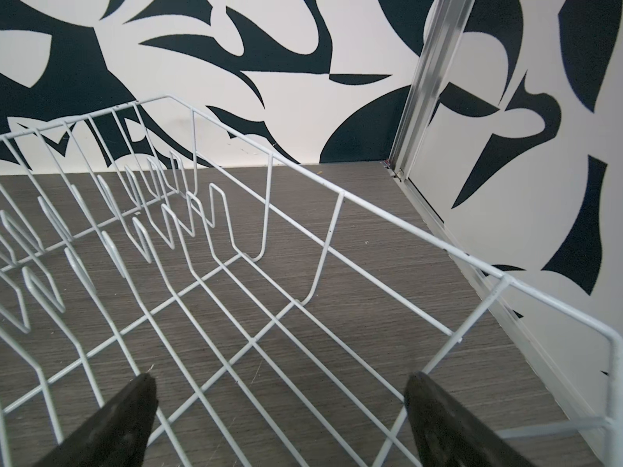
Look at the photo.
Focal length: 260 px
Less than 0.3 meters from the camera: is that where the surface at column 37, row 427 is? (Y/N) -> Y.
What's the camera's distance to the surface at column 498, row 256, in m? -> 0.356
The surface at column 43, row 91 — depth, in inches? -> 13.5
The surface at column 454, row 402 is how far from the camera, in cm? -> 7.8
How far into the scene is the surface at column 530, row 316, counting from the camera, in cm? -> 32.3
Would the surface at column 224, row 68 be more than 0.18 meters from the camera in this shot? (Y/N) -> Y.
